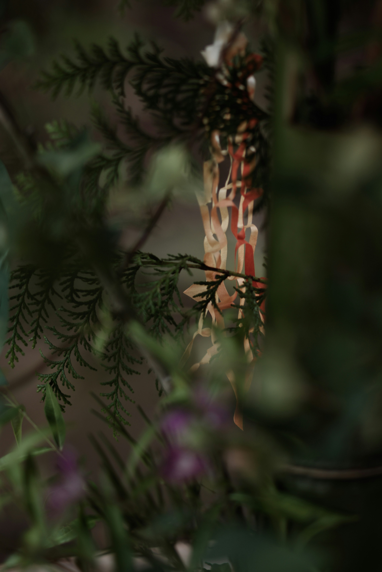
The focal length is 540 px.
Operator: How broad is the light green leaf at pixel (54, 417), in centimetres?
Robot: The span of the light green leaf at pixel (54, 417) from edge to edge is 1.1 centimetres.
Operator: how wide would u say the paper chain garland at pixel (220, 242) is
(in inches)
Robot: Side to side, the width of the paper chain garland at pixel (220, 242) is about 1.8 inches.
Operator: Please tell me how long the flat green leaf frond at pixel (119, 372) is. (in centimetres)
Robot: The true length of the flat green leaf frond at pixel (119, 372), not its pixel size, is 9.7 centimetres.
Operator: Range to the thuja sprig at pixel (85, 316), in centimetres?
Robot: The thuja sprig at pixel (85, 316) appears at a camera distance of 47.7 centimetres.
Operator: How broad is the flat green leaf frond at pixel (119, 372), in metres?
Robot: The span of the flat green leaf frond at pixel (119, 372) from edge to edge is 0.029 metres.
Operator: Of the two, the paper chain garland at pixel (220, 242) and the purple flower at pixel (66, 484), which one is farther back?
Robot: In terms of distance to the camera, between the paper chain garland at pixel (220, 242) and the purple flower at pixel (66, 484) the larger belongs to the paper chain garland.
